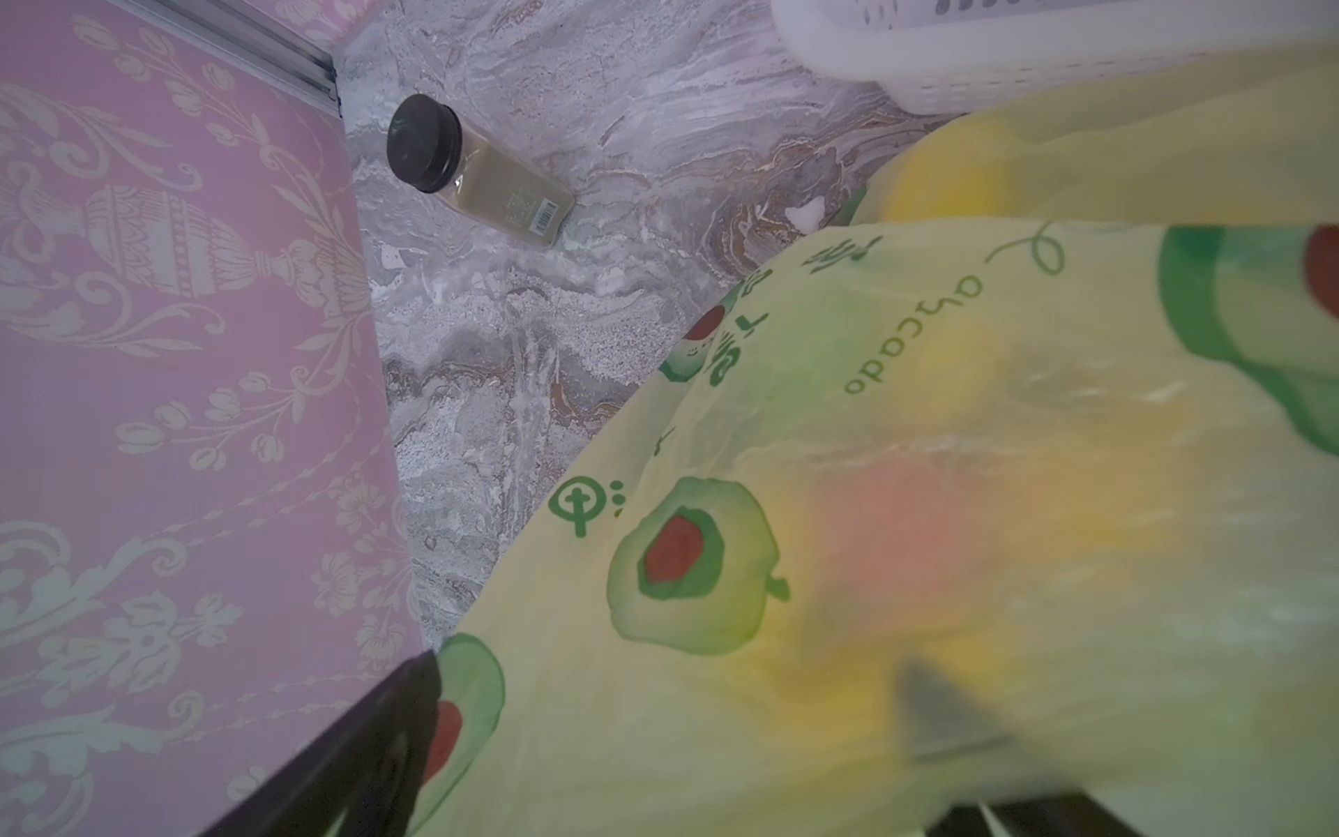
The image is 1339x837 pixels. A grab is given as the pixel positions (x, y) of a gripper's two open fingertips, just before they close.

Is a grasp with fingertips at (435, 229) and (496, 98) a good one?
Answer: Yes

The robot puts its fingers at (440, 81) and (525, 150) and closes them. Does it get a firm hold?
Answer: No

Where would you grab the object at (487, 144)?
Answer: [[433, 203], [496, 125]]

